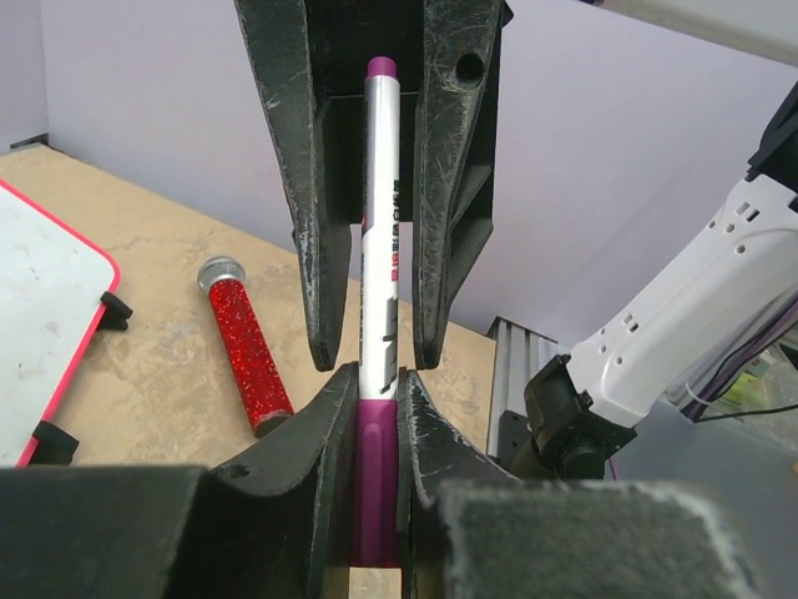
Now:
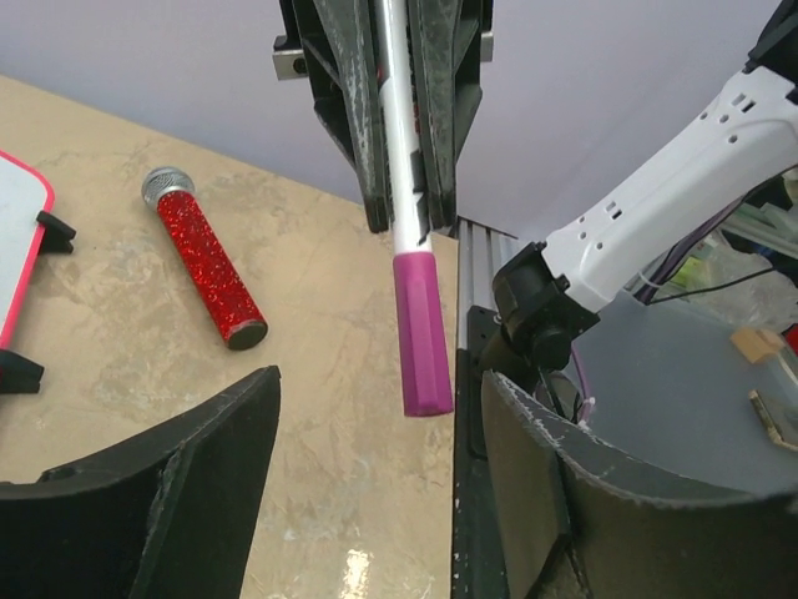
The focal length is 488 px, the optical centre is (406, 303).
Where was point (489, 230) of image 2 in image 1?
[528, 332]
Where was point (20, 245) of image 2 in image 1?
[81, 322]
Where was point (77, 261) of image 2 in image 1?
[129, 339]
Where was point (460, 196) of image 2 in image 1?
[500, 297]
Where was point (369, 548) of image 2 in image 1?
out of view
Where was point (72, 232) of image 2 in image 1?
[129, 312]
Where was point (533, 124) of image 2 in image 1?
[574, 233]
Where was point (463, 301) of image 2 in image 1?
[496, 404]
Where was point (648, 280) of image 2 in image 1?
[697, 395]
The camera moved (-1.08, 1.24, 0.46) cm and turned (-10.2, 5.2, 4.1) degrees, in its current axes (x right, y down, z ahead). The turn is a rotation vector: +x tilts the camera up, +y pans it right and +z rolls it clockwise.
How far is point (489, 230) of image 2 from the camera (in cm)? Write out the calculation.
Same point in image 1: (528, 332)
Lens distortion: small
Without the rotation = (528, 332) rotated by (10.2, -5.2, -4.1) degrees = (481, 238)
Disparity in x = 481 - 489 = -8 px, too small to triangulate
Depth by eye ≈ 74.3 cm
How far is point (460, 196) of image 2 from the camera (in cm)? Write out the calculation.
Same point in image 1: (500, 297)
Lens distortion: small
Without the rotation = (500, 297) rotated by (10.2, -5.2, -4.1) degrees = (452, 204)
Disparity in x = 452 - 460 = -8 px, too small to triangulate
Depth by eye ≈ 71.4 cm
